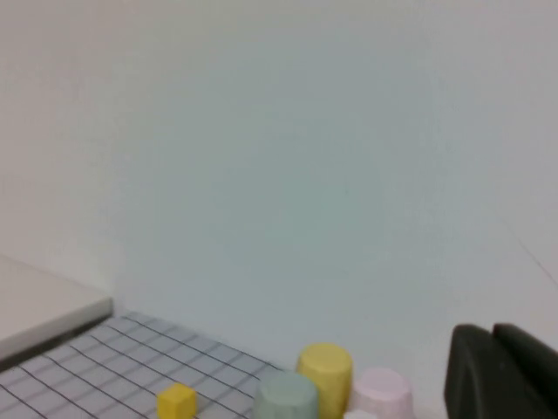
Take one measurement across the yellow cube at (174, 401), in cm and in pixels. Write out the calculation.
Real size ≈ 4.2 cm
Edges: (158, 401), (195, 401)
Size in the image = 195 - 158 = 37 px
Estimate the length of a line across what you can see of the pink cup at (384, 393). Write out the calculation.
Real size ≈ 5.2 cm
Edges: (352, 393), (411, 393)
Size in the image = 411 - 352 = 59 px
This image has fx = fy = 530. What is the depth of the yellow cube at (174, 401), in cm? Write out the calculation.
Depth = focal length * real size / size in the image = 530 * 4.2 / 37 = 60.2 cm
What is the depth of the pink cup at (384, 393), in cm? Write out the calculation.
Depth = focal length * real size / size in the image = 530 * 5.2 / 59 = 46.7 cm
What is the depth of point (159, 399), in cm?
60.1
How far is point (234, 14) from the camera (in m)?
0.629
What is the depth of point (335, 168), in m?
0.611
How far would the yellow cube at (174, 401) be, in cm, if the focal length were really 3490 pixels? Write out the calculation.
Depth = focal length * real size / size in the image = 3490 * 4.2 / 37 = 396.2 cm
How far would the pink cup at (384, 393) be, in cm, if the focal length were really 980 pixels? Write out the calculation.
Depth = focal length * real size / size in the image = 980 * 5.2 / 59 = 86.4 cm
